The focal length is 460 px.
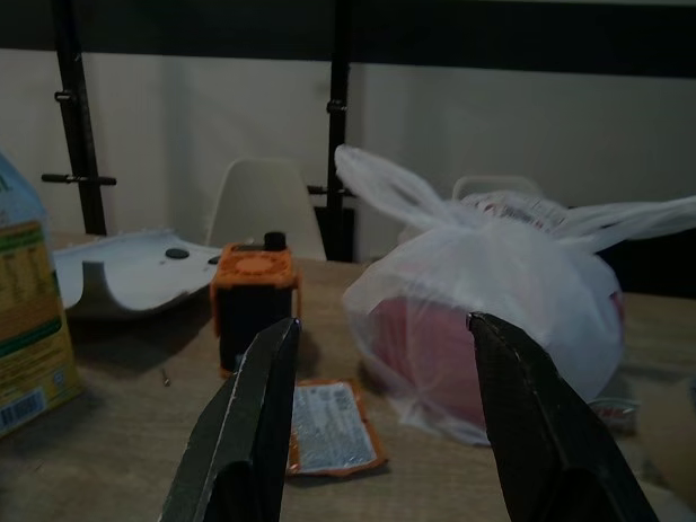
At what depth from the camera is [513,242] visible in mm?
326

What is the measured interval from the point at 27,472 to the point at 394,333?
8.95 inches

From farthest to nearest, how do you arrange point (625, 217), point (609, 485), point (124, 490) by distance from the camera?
point (625, 217), point (124, 490), point (609, 485)

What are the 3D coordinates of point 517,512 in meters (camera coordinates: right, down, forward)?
(0.030, 0.044, 0.082)

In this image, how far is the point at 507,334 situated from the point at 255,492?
56 millimetres

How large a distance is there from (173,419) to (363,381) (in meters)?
0.139

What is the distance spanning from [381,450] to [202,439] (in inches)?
9.41

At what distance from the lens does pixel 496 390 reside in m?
0.094

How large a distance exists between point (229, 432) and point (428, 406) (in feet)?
0.854

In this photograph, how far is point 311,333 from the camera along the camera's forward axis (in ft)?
1.368

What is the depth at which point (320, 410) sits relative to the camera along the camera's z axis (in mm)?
311

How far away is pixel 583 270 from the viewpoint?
314mm

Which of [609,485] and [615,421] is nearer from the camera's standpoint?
[609,485]

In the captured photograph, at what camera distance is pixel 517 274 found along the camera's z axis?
305mm

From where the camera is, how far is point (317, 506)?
0.249 meters

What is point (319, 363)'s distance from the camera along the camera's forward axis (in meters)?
0.376

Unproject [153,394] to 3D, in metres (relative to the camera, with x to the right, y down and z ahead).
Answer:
(-0.138, 0.095, 0.328)

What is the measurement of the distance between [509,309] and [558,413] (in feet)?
0.727

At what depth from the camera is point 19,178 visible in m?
0.263

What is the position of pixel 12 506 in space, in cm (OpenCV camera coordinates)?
(-17.2, 12.6, 23.9)

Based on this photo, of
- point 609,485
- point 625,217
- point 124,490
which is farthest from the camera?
point 625,217

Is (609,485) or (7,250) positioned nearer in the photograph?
(609,485)

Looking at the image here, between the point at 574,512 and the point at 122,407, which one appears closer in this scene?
the point at 574,512
